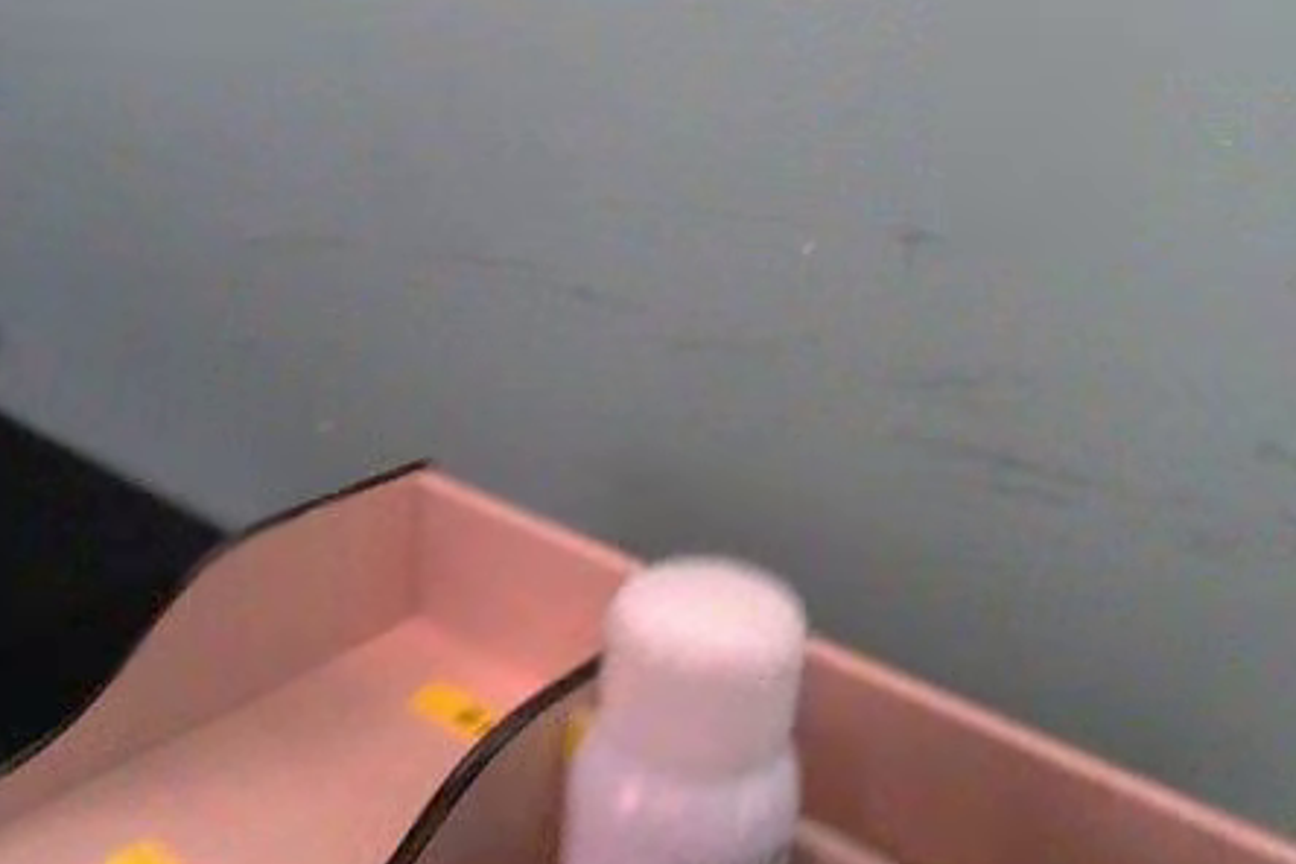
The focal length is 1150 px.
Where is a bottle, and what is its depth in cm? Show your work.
Pixel: (684, 769)
Endpoints: (569, 784), (792, 830)
Apparent span = √((792 − 569)² + (830 − 784)²) = 228 px
True span ≈ 4.3 cm
Depth = focal length × true span ÷ apparent span = 1150 × 4.3 ÷ 228 = 21.7 cm
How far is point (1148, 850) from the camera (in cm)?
25.3
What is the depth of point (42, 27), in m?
0.569
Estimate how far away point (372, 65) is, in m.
0.443
